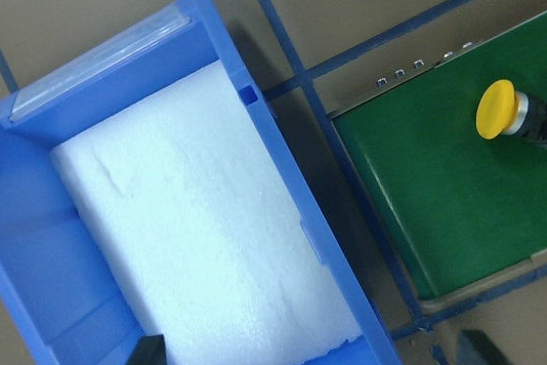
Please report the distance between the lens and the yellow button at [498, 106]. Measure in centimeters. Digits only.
31.5

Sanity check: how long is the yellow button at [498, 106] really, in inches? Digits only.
1.4

